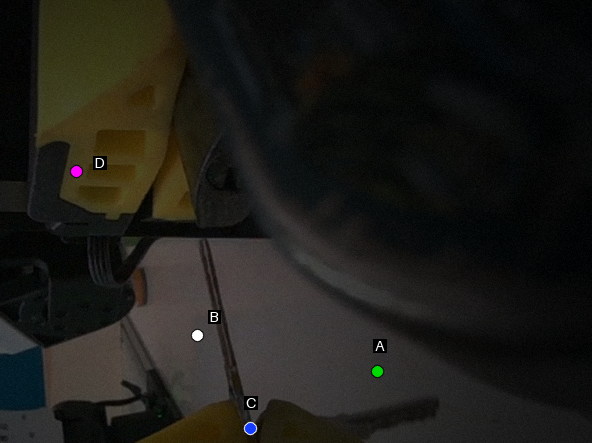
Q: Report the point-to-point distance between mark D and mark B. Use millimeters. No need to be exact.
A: ~414 mm
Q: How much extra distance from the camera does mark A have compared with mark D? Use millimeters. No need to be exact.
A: ~146 mm
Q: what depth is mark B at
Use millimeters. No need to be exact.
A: ~502 mm
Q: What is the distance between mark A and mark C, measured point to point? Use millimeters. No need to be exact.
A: ~183 mm
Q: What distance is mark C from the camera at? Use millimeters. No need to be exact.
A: ~81 mm
